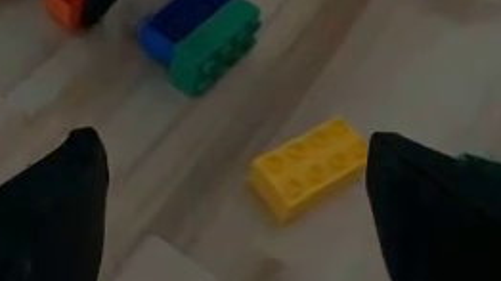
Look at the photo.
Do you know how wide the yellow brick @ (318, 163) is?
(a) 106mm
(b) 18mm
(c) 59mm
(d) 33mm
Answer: d
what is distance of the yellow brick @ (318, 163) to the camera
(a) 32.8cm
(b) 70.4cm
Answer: a
